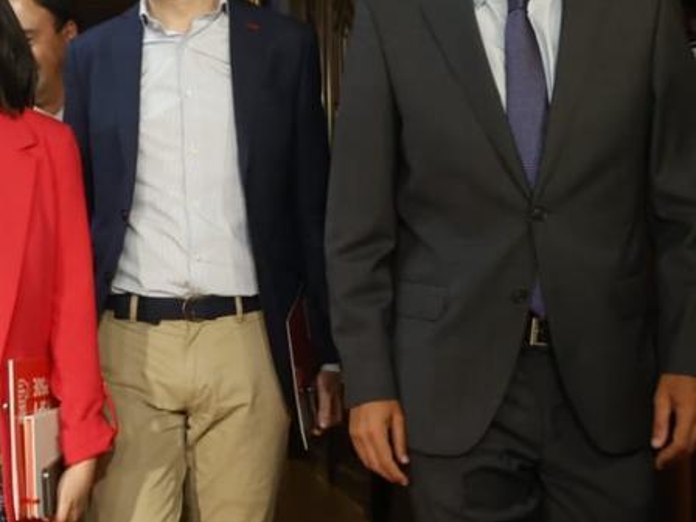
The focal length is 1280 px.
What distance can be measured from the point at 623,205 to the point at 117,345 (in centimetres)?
92

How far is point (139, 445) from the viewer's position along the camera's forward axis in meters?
2.32

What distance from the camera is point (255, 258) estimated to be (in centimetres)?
232

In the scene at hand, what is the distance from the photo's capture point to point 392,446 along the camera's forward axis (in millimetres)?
2021

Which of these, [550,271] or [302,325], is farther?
[302,325]

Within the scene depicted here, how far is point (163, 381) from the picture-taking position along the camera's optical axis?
229 centimetres

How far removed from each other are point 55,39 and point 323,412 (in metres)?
1.51

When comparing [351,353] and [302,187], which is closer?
[351,353]

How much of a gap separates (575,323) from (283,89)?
2.41 feet

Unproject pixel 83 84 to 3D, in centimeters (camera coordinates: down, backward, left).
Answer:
(-34, -243, 51)

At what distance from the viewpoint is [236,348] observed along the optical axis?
231cm

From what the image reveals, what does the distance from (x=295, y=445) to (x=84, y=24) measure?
12.6 m

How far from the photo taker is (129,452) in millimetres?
2327

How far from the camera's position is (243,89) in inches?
92.1

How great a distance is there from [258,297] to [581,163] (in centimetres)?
67

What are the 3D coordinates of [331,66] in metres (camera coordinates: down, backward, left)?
(-0.93, -6.19, 0.08)

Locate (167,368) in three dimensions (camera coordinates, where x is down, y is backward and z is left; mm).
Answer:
(195, -2290, 325)

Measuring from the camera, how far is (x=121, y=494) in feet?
7.61

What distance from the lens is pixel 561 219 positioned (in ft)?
6.42

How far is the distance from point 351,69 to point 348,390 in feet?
1.69
